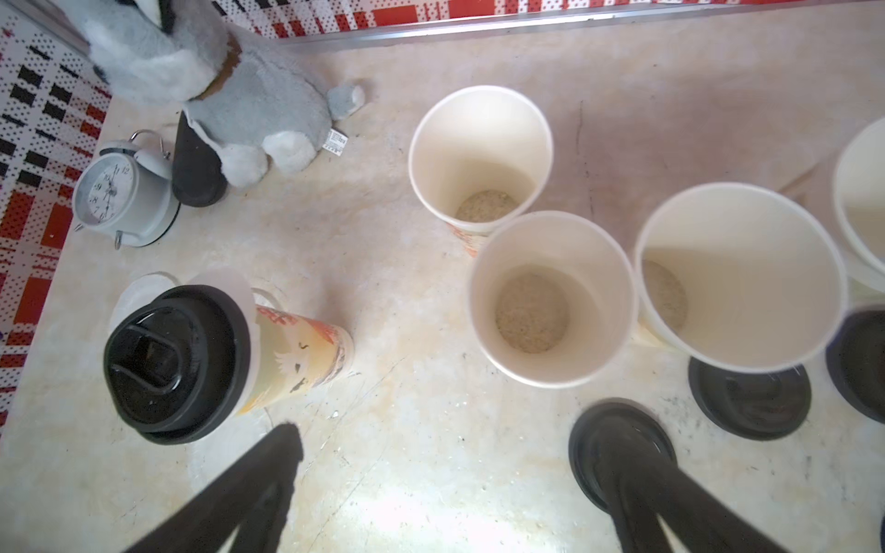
Q1. How much reach is still needed along the approach axis to get level with the black round plastic lid seen at (757, 406)?
[A] 10.9 inches [B] 5.0 inches
A1. B

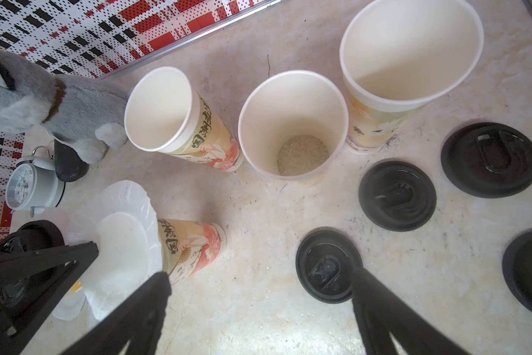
Q2. How much reach is still needed along the approach axis to get level with the black round plastic lid seen at (328, 258)?
[A] 5.3 inches [B] 3.2 inches
A2. A

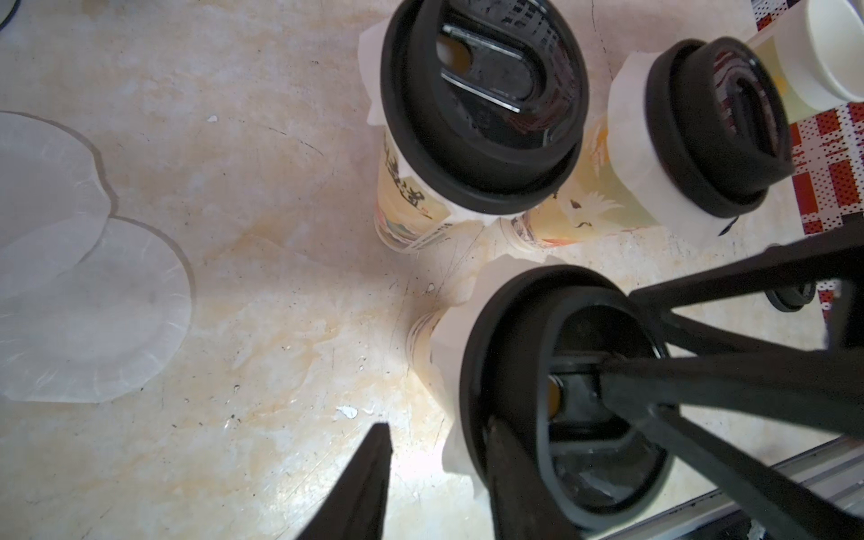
Q3. How much reach is still needed along the approach axis to get level with the black lid seen at (484, 113)?
[A] 3.3 inches [B] 2.0 inches
A3. B

